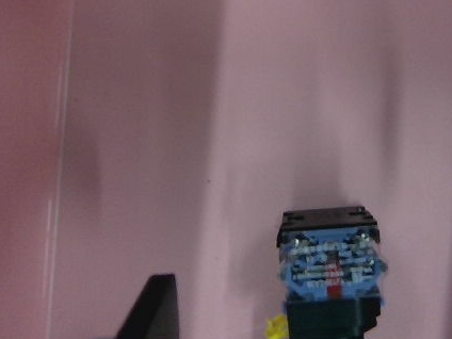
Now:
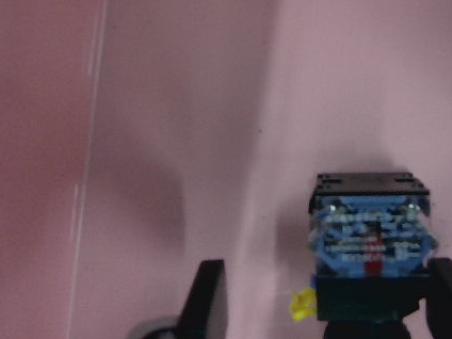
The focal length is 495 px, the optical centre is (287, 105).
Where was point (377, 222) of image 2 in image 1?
[335, 251]
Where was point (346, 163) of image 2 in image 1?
[308, 201]
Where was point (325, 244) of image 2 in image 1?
[293, 274]
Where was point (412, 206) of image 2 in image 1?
[363, 235]
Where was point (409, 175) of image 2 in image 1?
[362, 208]
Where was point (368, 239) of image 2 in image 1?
[328, 266]
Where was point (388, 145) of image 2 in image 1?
[342, 183]
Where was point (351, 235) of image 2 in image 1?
[314, 264]
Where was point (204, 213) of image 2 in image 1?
[184, 255]
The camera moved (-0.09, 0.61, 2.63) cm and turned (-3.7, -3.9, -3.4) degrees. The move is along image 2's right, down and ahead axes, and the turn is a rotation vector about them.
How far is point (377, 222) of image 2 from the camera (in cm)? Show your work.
Match in image 1: (335, 251)
Lens distortion: small
Corrected for the turn = (335, 251) rotated by (3.7, 3.9, 3.4) degrees = (360, 221)
Disparity in x = 360 - 377 = -17 px
Pixels from centre = 360 - 287 = 73 px
Depth = (focal length * move right - pixels from centre * move ahead) / disparity = (495 * (-0.09) - 73 * 2.63) / (-17) = (-44.55 - 191.99) / (-17) = -236.54 / (-17) = 13.9 cm
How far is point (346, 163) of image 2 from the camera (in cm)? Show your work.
Match in image 1: (308, 201)
Lens distortion: small
Corrected for the turn = (308, 201) rotated by (3.7, 3.9, 3.4) degrees = (337, 171)
Disparity in x = 337 - 346 = -9 px, too small to triangulate
Depth ~ 16.9 cm
